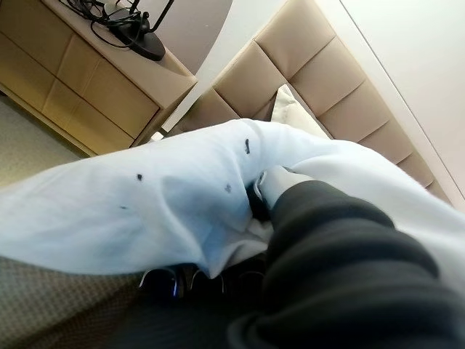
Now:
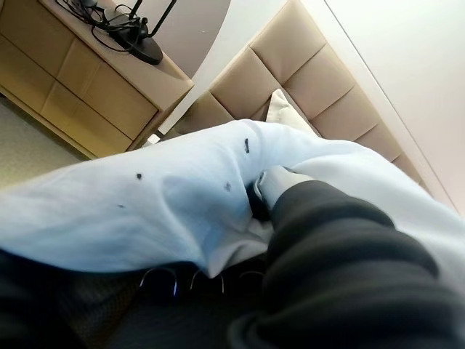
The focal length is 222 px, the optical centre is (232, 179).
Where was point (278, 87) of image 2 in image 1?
[284, 83]
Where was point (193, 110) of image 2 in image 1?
[197, 108]
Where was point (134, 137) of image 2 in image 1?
[136, 135]
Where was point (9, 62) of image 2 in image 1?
[9, 60]
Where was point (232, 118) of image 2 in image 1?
[235, 116]
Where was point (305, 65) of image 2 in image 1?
[313, 60]
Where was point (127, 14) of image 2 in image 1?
[128, 9]
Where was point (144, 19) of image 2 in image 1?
[146, 14]
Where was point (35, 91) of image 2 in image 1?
[35, 90]
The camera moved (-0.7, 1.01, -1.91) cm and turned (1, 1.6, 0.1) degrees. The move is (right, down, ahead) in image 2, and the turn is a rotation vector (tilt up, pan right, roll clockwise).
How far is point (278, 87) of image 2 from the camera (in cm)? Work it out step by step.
In image 1: (284, 83)
Lens distortion: small
Corrected for the turn = (284, 83) rotated by (-1, -1.6, -0.1) degrees = (277, 88)
Parallax in x = 277 − 278 = -1 px, too small to triangulate
Estimated depth ≈ 79.5 cm
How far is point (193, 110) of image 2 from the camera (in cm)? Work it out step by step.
In image 1: (197, 108)
Lens distortion: small
Corrected for the turn = (197, 108) rotated by (-1, -1.6, -0.1) degrees = (191, 112)
Parallax in x = 191 − 193 = -2 px, too small to triangulate
Estimated depth ≈ 81.6 cm
